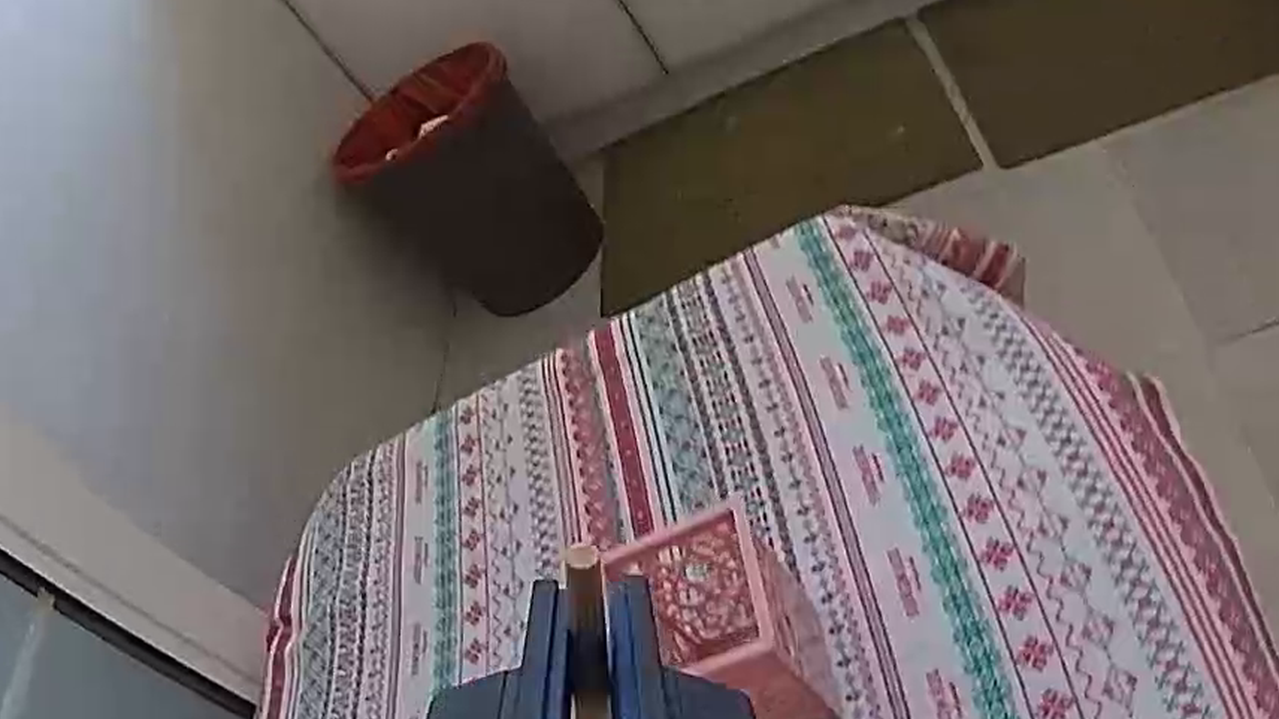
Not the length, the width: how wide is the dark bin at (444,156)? 21.8 centimeters
